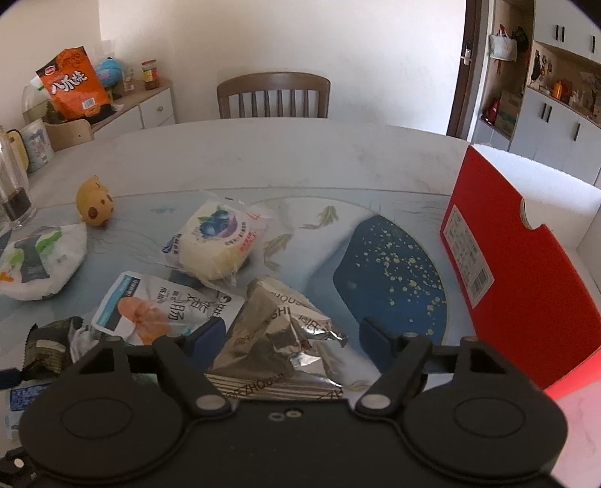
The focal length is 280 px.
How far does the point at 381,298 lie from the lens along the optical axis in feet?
0.703

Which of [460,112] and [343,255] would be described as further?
[460,112]

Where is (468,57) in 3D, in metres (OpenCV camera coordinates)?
(1.690, -1.951, 1.823)

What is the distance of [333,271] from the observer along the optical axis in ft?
0.771

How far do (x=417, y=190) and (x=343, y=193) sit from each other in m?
0.105

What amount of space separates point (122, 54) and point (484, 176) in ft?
4.496

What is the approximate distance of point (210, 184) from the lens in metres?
0.338

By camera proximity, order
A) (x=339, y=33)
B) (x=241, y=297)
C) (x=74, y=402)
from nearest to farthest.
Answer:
(x=74, y=402)
(x=241, y=297)
(x=339, y=33)

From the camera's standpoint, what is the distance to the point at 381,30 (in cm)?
79.1

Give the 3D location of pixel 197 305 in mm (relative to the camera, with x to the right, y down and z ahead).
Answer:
(-70, 34, 191)

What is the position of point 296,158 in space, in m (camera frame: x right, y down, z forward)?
(0.002, -0.143, 0.389)

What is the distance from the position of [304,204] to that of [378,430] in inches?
10.70

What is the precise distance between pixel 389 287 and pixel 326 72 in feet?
3.459

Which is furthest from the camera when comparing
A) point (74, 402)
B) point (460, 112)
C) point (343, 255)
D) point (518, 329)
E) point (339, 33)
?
point (460, 112)

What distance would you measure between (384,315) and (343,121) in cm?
44.9

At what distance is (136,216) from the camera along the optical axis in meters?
0.292

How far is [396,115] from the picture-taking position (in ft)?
3.495

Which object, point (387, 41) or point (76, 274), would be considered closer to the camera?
point (76, 274)

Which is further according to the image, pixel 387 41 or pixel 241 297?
pixel 387 41

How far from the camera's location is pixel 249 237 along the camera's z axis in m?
0.220

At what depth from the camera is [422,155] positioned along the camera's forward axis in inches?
16.64

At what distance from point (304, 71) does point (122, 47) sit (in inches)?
32.32

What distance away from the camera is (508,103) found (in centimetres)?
162.0
